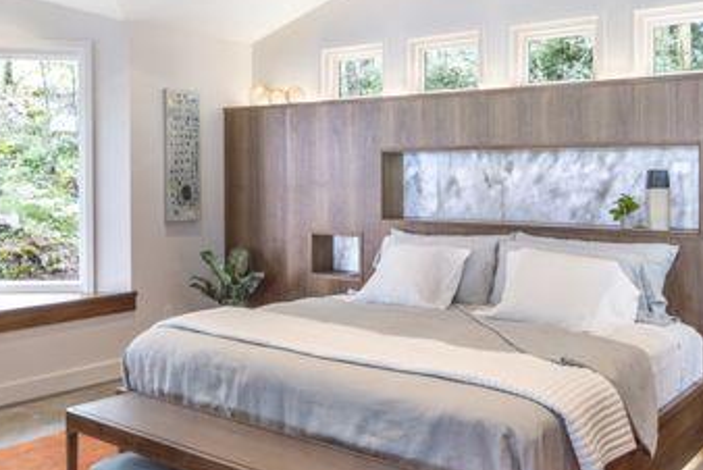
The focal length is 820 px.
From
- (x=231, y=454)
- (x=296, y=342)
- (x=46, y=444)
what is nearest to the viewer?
(x=231, y=454)

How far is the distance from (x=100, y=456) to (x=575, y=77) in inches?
135

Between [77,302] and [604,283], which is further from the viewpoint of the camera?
[77,302]

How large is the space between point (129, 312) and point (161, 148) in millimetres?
1176

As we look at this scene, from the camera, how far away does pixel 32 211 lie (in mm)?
5553

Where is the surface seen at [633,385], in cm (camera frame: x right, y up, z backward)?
(106, -57, -309)

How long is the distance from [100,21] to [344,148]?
1854 mm

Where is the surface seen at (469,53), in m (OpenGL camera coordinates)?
(0.76, 1.17, -5.40)

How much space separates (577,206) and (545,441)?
8.42ft

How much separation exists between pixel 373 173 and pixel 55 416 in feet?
8.37

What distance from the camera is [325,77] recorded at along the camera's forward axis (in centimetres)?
611

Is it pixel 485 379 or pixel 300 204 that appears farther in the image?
pixel 300 204

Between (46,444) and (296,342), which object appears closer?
(296,342)

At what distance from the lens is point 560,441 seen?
101 inches

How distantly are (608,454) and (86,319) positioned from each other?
374cm

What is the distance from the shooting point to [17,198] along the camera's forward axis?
5505 millimetres

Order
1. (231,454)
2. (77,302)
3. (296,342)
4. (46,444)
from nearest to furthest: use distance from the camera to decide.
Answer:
(231,454)
(296,342)
(46,444)
(77,302)

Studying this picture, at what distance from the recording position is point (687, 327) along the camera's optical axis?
4.08 meters

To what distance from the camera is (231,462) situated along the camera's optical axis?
2.59m

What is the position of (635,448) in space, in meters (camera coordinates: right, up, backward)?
(1.04, -0.79, -3.00)

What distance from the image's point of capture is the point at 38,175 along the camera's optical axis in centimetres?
556

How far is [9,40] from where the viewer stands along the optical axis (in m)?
5.40

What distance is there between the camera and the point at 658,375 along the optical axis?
137 inches
